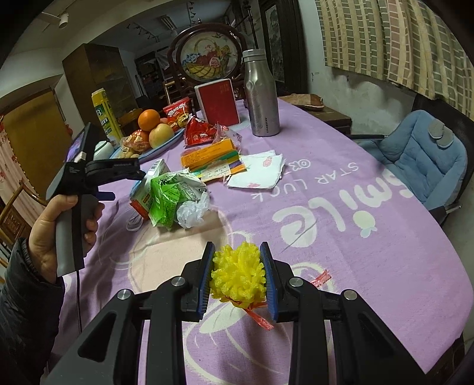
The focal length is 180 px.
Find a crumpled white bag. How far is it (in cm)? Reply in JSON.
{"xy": [190, 210], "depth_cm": 21.5}
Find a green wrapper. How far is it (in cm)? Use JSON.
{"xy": [168, 198], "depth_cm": 22.6}
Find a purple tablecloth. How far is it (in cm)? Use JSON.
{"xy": [340, 237], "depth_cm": 18.8}
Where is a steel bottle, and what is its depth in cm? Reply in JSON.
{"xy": [262, 95], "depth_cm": 34.8}
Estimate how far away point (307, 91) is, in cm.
149.2
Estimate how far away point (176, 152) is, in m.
0.455
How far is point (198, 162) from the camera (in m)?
0.325
